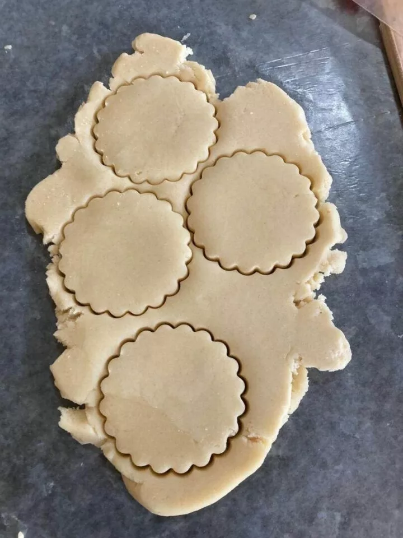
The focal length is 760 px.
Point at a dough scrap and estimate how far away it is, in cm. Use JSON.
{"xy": [207, 290], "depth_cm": 40.1}
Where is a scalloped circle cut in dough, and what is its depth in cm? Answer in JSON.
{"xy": [167, 395], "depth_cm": 38.4}
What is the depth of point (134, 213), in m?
0.41
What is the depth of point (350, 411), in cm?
41.3
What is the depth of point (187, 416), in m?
0.38
